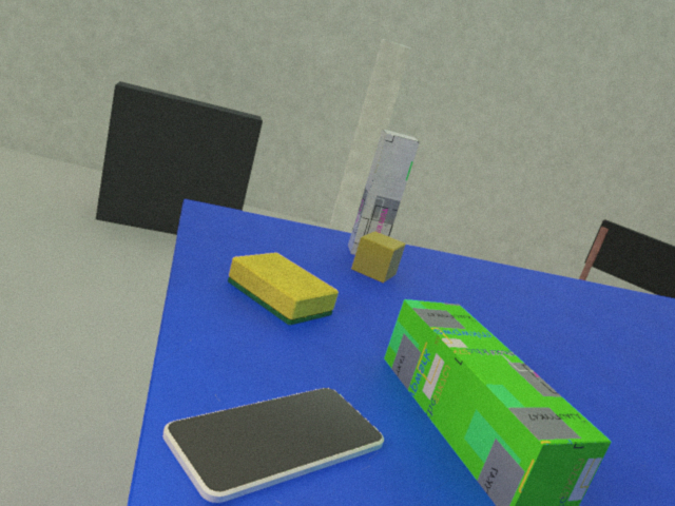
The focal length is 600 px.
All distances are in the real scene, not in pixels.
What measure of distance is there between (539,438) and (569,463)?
3.8 cm

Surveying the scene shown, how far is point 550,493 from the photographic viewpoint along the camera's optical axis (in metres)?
0.430

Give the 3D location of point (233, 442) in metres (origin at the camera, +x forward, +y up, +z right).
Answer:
(0.414, -0.131, -0.072)

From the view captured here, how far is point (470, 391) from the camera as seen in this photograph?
0.477 metres

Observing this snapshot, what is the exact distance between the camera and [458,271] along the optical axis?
37.29 inches

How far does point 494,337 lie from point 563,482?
0.495 feet

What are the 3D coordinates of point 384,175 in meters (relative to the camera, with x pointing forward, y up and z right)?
(0.845, 0.110, 0.067)

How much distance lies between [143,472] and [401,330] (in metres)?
0.281

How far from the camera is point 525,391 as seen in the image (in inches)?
18.42

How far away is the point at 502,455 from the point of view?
0.437m

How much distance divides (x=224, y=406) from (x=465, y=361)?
198 mm

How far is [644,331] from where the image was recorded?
3.015 feet

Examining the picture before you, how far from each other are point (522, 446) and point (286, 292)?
0.936 feet

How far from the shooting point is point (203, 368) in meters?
0.502

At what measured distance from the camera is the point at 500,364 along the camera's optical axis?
1.648 ft

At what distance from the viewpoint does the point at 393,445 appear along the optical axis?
1.554 feet

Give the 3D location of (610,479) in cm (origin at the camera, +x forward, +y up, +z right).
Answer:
(51.1, -19.5, 23.5)

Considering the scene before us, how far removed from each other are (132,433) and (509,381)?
1551 millimetres
